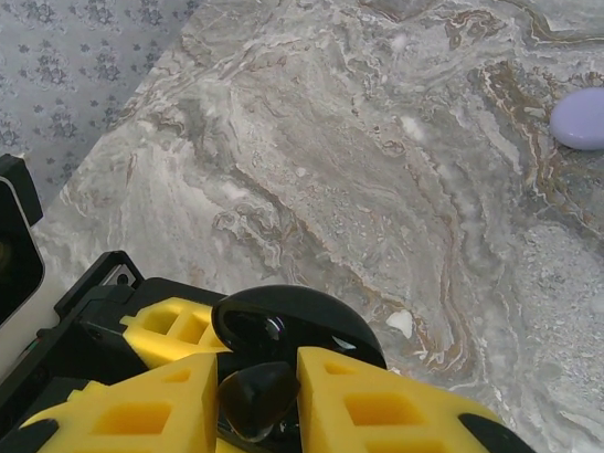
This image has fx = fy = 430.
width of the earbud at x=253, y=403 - 1.6 centimetres
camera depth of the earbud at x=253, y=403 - 8.0 centimetres
